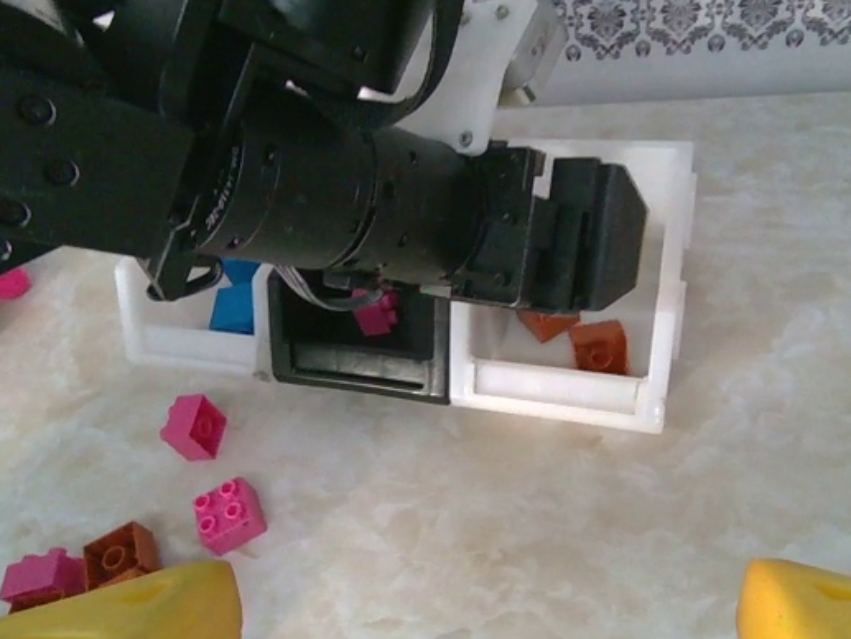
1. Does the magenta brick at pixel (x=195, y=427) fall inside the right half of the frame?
No
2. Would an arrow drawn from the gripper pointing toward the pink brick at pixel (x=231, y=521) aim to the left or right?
Left
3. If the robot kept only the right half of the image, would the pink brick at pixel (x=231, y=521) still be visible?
No
